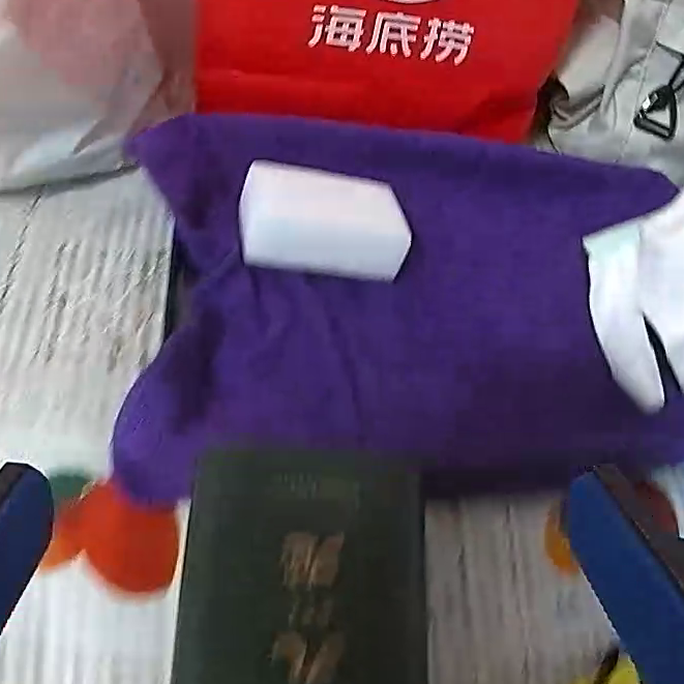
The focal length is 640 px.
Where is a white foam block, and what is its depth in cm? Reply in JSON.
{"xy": [301, 218], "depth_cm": 31.0}
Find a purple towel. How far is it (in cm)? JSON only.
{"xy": [468, 367], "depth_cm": 31.4}
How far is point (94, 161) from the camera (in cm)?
34.5
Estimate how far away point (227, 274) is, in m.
0.313
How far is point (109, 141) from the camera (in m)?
0.343
